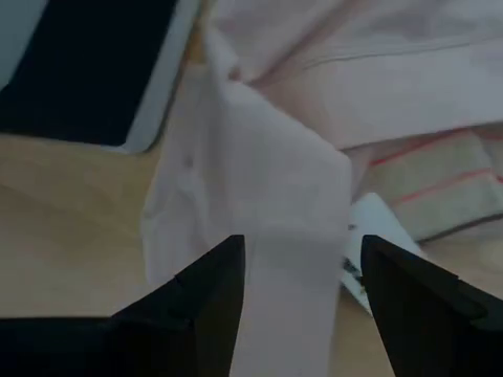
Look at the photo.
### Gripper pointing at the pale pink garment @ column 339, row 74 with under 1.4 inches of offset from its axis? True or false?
False.

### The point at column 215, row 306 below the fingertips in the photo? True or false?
True.

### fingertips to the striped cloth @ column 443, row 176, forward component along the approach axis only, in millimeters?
About 48 millimeters along the axis.

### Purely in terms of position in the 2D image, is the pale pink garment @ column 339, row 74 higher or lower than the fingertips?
The pale pink garment @ column 339, row 74 is higher in the 2D image.

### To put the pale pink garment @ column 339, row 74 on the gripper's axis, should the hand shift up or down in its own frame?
It's up in the gripper's frame.

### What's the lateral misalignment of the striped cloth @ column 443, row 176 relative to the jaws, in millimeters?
Should be 67 millimeters to the right.

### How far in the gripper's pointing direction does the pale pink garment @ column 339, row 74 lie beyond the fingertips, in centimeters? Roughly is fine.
About 6 centimeters, forward only.

